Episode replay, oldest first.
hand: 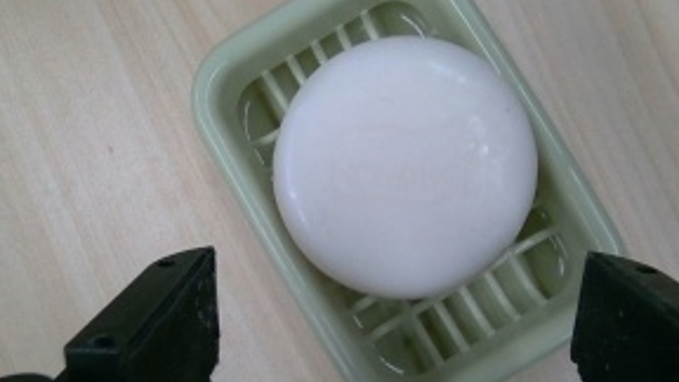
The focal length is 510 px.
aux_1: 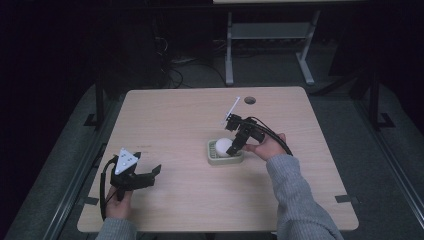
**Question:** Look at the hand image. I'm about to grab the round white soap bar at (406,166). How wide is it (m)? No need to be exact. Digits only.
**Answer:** 0.06

